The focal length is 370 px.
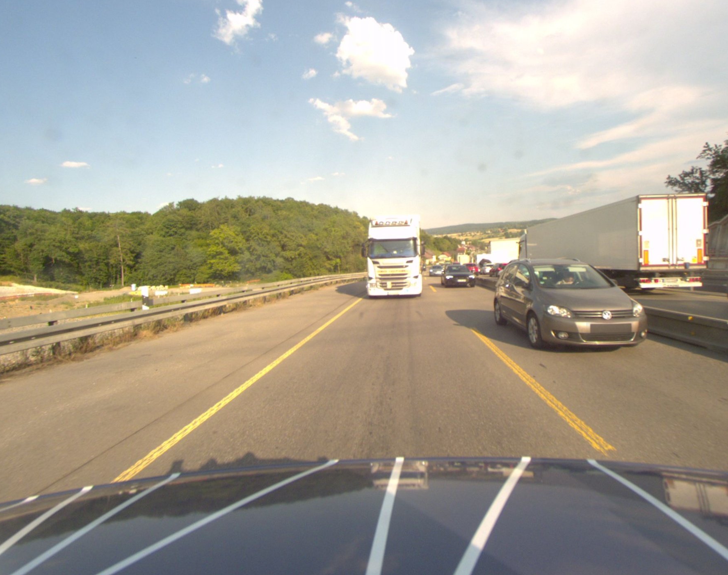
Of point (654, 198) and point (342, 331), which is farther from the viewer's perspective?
point (654, 198)

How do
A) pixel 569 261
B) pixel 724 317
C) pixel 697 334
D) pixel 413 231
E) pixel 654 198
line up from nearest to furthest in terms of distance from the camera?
pixel 697 334
pixel 724 317
pixel 654 198
pixel 413 231
pixel 569 261

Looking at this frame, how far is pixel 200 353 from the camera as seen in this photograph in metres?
8.04

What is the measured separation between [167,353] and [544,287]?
828 cm

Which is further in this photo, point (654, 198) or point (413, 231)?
point (413, 231)

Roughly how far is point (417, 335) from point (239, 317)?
7427 millimetres

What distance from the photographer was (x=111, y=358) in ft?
26.4

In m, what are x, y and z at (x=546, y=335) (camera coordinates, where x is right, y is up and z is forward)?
(3.29, -0.86, 6.46)

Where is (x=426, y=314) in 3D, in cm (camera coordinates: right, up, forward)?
(208, -88, 1199)

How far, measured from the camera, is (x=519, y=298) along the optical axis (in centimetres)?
723

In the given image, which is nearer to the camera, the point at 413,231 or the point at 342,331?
the point at 342,331

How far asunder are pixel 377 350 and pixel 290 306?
30.7 feet

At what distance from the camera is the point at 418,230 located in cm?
1954

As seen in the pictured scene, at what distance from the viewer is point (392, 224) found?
1645 centimetres

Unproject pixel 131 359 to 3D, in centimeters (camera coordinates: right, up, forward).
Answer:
(-449, -138, 788)

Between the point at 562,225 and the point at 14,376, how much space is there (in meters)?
22.3

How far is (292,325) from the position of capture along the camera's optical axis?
36.5 feet

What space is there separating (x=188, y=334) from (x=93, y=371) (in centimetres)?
353

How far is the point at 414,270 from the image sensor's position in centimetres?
1736

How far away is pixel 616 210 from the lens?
48.2 feet

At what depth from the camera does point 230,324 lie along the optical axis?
11.8 m

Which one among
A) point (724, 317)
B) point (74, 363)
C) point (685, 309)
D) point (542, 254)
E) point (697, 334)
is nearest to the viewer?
point (697, 334)

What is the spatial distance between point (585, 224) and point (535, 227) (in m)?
7.32
